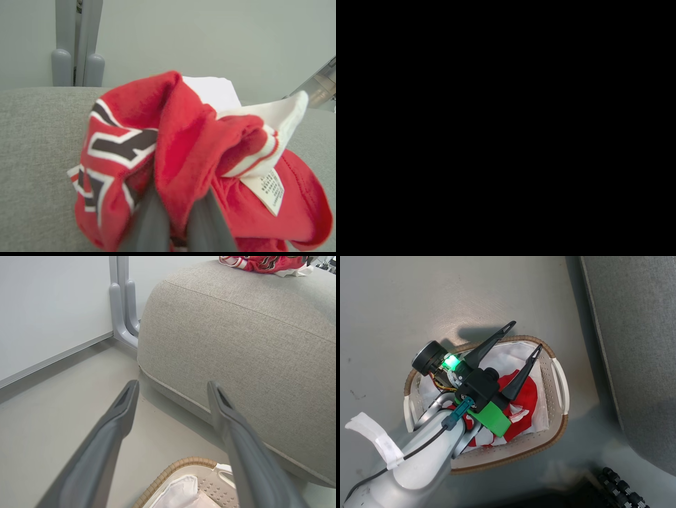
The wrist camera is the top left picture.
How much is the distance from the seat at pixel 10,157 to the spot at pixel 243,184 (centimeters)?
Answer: 14.2
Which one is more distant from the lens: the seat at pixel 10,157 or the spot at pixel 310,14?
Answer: spot at pixel 310,14
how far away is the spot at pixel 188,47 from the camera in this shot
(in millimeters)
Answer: 440
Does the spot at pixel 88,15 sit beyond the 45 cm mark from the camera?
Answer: No.
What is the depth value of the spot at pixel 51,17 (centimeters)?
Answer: 30.3
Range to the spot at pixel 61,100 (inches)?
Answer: 5.3
